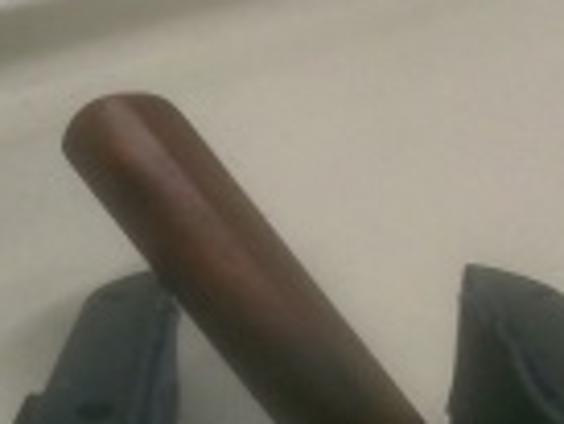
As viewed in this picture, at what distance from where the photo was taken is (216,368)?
4.61 inches

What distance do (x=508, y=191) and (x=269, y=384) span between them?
0.314 feet

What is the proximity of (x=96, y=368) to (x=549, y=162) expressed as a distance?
0.127 meters

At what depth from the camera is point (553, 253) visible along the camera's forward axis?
166mm

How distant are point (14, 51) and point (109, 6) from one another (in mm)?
19

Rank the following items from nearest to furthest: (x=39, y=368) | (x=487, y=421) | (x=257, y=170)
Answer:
(x=487, y=421), (x=39, y=368), (x=257, y=170)

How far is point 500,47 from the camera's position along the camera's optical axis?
7.84 inches

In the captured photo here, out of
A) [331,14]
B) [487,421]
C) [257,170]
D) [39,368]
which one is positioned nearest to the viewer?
[487,421]

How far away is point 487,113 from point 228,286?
109 mm

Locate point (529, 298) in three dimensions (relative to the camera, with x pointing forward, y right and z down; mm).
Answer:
(93, 25, 9)

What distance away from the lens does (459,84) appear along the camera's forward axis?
0.186m

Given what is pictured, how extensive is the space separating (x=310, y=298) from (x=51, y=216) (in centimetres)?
5.6

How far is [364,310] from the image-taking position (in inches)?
5.62

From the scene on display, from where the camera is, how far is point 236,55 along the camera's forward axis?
6.60 inches

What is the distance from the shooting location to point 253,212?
0.093 meters

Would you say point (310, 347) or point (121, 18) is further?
point (121, 18)

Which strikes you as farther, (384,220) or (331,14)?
(331,14)

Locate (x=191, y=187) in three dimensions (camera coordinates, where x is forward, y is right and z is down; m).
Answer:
(0.091, -0.009, -0.002)

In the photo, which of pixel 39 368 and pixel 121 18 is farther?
pixel 121 18

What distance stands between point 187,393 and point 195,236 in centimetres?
3.8

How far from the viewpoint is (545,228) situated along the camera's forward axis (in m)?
0.169

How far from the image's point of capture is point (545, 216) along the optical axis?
0.563 ft

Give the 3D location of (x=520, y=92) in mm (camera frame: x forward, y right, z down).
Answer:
(192, 49, -24)
